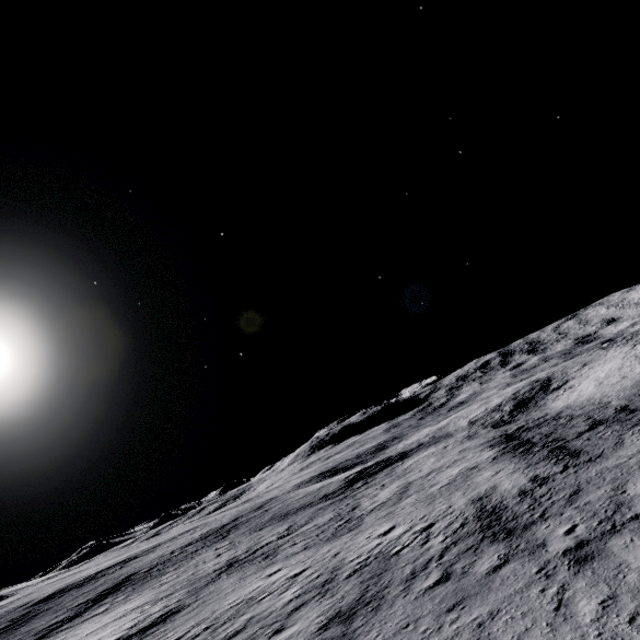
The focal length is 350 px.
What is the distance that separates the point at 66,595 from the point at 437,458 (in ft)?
158

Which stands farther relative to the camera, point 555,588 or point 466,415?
point 466,415

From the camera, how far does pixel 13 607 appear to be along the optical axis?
48.1m

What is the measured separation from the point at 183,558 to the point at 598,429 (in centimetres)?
4171

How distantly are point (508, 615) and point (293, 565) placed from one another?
1623 cm

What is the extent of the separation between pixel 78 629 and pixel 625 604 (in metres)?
39.0

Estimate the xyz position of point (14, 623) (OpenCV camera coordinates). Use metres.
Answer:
(-34.40, 34.28, 40.42)

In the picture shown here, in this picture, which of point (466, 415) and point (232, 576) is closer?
point (232, 576)

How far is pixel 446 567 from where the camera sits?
1338 centimetres

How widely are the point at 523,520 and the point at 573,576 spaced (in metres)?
5.13

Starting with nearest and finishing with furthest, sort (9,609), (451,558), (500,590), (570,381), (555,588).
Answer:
1. (555,588)
2. (500,590)
3. (451,558)
4. (570,381)
5. (9,609)

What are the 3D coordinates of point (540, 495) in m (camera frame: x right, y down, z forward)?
(10.17, 8.08, 16.21)

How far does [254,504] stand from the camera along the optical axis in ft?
204

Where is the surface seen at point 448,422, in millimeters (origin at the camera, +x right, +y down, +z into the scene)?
(21519, 17385, 58980)

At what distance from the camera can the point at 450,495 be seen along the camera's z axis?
72.1 ft

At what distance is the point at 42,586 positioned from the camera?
61467 mm

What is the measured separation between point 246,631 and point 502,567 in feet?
37.3

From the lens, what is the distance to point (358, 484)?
41108 mm

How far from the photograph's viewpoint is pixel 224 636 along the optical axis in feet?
53.0

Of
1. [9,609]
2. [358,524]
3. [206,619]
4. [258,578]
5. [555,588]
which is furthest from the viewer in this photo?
[9,609]

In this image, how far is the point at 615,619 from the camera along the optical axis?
7654 millimetres

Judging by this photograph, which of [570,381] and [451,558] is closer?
[451,558]

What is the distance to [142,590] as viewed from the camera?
109ft
